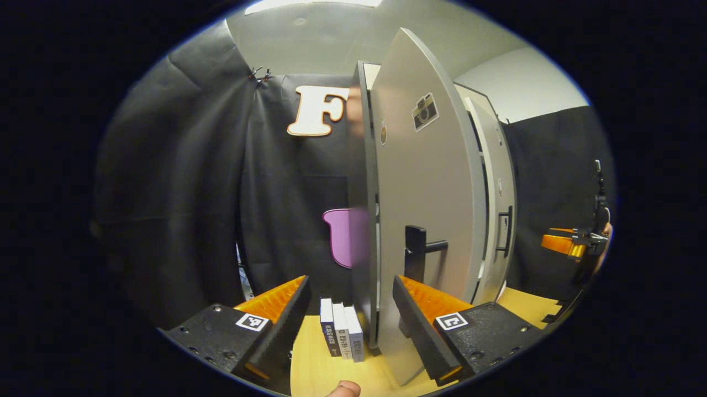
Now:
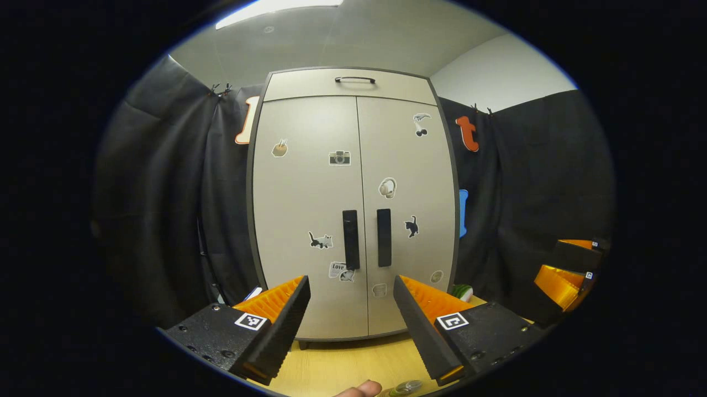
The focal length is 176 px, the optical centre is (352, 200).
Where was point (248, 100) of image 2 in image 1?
[298, 89]
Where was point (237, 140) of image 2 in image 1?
[290, 130]
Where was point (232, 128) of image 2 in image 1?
[278, 117]
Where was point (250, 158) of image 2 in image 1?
[369, 150]
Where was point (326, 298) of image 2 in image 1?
hidden
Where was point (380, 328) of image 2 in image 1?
hidden
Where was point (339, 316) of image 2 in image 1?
hidden
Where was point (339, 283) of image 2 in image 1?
hidden
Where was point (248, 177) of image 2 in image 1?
[369, 172]
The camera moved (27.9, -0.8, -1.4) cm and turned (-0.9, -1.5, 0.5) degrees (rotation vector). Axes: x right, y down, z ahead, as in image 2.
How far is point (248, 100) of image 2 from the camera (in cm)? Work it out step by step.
In image 1: (298, 89)
Lens distortion: too large to triangulate
Estimated depth ~ 62.6 cm
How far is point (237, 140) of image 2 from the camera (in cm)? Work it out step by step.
In image 1: (290, 130)
Lens distortion: too large to triangulate
Estimated depth ~ 62.8 cm
